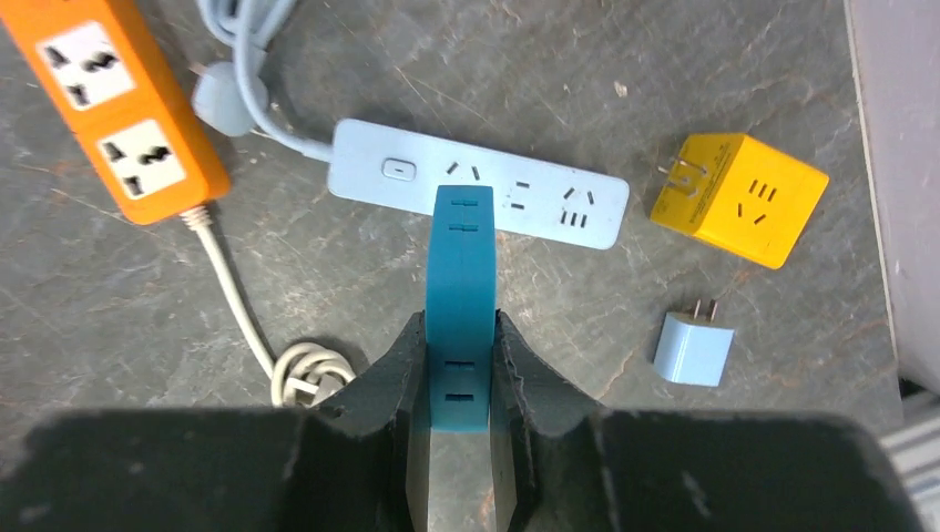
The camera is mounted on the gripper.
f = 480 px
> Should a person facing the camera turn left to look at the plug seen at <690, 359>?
Yes.
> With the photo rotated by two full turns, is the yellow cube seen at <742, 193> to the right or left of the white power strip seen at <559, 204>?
Right.
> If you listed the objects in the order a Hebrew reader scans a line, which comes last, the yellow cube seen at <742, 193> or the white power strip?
The white power strip.
